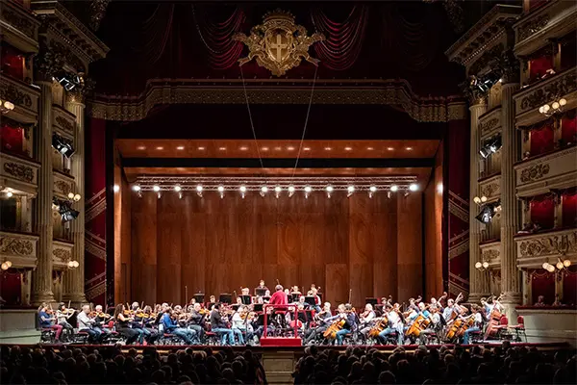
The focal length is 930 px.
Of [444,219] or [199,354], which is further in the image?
[444,219]

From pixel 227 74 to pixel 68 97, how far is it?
5438 mm

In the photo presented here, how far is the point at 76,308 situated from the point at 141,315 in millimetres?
4203

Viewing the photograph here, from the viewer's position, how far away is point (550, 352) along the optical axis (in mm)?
20750

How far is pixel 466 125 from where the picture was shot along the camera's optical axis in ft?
99.5

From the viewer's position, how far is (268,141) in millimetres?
32281

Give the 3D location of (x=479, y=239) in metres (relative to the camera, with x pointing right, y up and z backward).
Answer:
(5.95, -1.45, -28.94)

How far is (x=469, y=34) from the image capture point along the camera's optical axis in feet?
91.2

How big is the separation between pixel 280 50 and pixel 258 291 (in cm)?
816

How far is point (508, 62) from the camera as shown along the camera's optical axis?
85.2 ft

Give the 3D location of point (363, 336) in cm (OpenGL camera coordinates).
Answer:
(197, -376, -2427)

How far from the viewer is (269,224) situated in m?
35.0

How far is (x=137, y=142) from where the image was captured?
106 ft

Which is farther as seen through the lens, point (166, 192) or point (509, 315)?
point (166, 192)

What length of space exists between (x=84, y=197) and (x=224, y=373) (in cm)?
1902

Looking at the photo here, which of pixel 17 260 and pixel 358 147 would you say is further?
pixel 358 147

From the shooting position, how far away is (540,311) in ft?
78.2

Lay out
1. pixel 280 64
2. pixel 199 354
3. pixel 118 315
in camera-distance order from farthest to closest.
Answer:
1. pixel 280 64
2. pixel 118 315
3. pixel 199 354

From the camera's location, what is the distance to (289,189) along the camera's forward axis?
32562 mm

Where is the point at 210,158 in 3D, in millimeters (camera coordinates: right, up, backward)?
(-2829, 1232, -33500)

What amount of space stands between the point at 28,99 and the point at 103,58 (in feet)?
18.5

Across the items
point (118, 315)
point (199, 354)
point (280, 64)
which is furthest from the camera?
point (280, 64)

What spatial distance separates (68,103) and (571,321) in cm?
1597
